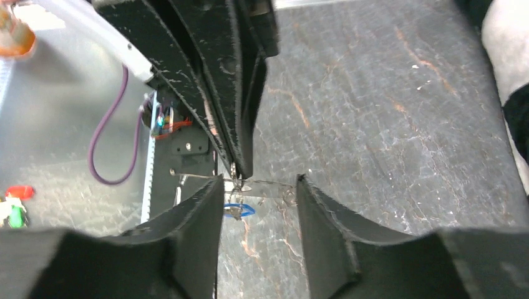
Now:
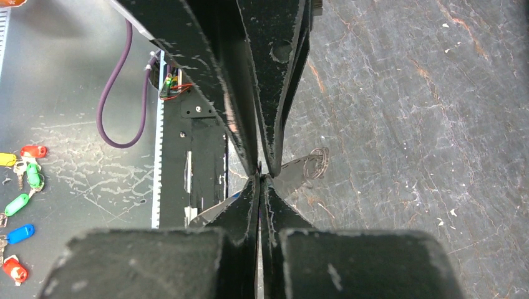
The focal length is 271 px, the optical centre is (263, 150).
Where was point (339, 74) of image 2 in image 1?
[323, 111]
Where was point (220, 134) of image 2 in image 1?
[209, 169]
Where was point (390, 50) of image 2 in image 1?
[367, 88]
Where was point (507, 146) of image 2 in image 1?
[486, 173]
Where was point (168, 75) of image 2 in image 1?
[160, 115]
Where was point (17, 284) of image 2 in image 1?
out of view
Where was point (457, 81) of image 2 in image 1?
[432, 114]
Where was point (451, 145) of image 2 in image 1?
[434, 174]
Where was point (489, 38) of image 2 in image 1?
[455, 77]
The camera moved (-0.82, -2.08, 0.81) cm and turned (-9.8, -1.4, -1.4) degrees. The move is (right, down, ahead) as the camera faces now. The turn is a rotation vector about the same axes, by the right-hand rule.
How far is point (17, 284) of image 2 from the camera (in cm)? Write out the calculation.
Match in image 1: out of view, so can't triangulate
Depth ≈ 45.8 cm
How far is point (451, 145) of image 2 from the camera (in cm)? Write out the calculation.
Match in image 1: (434, 174)
Lens distortion: small
With the camera's turn undone = (434, 174) rotated by (9.8, 1.4, 1.4) degrees = (443, 132)
Shift in y = 132 − 145 = -13 px
Pixels from centre = 132 − 150 = -18 px
Depth = (focal length × move down − pixels from centre × move ahead) ÷ shift = (271 × (-2.08) − (-18) × 0.81) ÷ (-13) = (-563.68 − (-14.58)) ÷ (-13) = -549.1 ÷ (-13) = 42.2 cm
